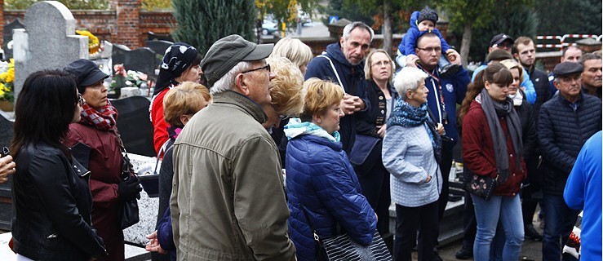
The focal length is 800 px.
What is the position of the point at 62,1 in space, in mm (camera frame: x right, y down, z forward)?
(-7089, -3835, 23594)

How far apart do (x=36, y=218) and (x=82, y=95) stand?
112 centimetres

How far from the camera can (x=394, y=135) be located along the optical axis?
6035 mm

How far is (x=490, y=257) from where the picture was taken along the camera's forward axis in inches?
265

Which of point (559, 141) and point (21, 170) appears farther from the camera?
point (559, 141)

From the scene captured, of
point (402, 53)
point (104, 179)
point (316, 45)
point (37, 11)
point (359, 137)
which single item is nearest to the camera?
point (104, 179)

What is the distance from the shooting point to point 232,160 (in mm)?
3164

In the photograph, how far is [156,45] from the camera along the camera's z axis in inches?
674

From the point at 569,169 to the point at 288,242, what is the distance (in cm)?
406

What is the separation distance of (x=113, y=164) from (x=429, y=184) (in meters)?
2.49

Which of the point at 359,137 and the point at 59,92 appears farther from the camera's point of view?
the point at 359,137

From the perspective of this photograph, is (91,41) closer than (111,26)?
Yes

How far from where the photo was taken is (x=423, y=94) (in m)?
6.09

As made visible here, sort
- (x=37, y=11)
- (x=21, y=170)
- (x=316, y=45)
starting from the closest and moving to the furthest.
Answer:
(x=21, y=170) → (x=37, y=11) → (x=316, y=45)

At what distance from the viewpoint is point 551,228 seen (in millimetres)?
6816

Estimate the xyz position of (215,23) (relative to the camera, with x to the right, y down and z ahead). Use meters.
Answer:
(-1.37, -1.71, 12.69)

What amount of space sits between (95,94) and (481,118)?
10.1 feet

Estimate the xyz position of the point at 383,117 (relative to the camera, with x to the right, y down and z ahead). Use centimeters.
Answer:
(68, -10, 654)

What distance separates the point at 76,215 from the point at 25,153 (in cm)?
39

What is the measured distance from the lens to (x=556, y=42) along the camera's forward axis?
28.0 metres

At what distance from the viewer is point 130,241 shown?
21.4ft

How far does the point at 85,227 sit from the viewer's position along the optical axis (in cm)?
405

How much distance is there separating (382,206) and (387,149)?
0.94 metres
